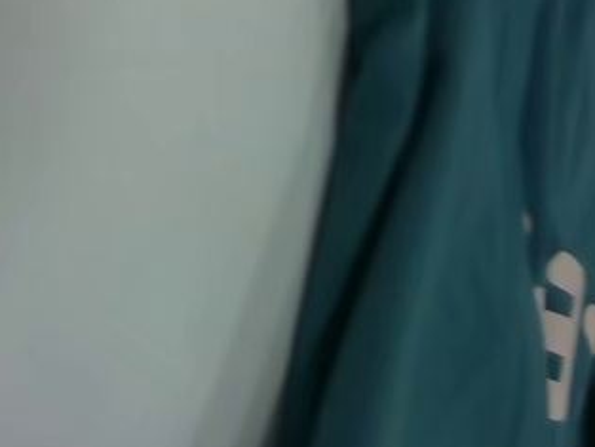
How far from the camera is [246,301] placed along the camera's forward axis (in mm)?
230

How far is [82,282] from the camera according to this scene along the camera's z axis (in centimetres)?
18.0

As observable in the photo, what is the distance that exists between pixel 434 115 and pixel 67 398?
0.134 metres

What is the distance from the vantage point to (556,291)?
1.282 ft

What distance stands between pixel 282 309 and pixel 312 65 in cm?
5.5

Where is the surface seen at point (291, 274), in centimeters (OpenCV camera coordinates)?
(-0.1, 1.1, 25.0)

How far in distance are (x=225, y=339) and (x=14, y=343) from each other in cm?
6.4

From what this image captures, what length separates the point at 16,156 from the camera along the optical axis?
0.544 ft

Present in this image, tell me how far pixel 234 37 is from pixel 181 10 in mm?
20

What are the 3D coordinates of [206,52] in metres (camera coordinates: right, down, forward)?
(-0.017, -0.032, 0.216)

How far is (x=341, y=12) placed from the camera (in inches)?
10.77

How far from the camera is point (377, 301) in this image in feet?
0.827

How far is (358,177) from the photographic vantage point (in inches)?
10.38

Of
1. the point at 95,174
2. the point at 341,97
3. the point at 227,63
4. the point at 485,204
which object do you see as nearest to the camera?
the point at 95,174

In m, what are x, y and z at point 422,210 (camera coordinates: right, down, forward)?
(0.028, -0.003, 0.267)

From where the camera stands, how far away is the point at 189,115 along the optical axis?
0.211 m

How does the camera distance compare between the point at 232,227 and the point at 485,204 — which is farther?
the point at 485,204

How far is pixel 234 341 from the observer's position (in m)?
0.226

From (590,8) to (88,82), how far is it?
0.324m

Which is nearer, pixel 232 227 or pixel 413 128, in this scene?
pixel 232 227

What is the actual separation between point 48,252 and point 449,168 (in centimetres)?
13.0

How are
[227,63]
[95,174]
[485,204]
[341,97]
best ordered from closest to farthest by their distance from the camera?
[95,174]
[227,63]
[341,97]
[485,204]
